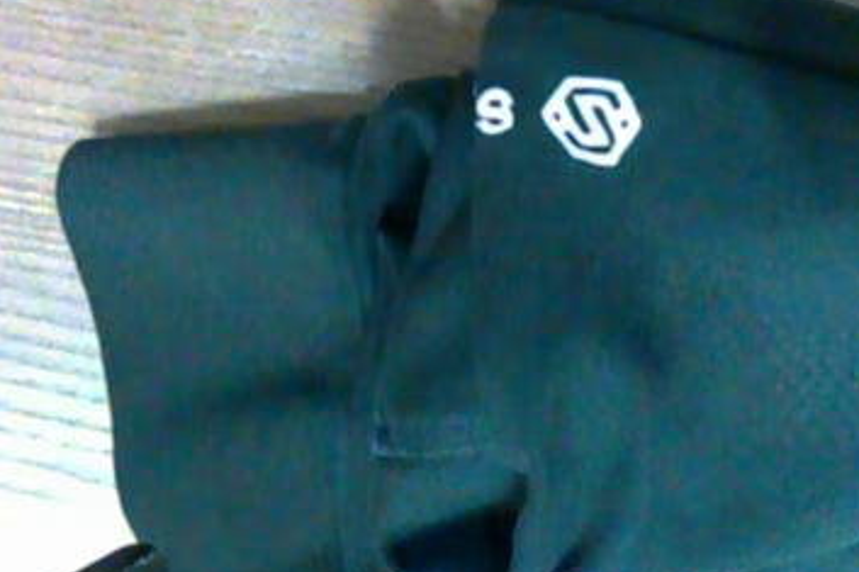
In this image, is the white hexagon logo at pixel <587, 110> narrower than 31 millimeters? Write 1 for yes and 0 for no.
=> 1
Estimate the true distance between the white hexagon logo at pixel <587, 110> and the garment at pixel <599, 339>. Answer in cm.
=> 4.2 centimeters
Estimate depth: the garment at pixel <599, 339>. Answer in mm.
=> 143 millimeters
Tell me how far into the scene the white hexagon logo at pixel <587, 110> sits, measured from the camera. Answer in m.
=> 0.144 meters
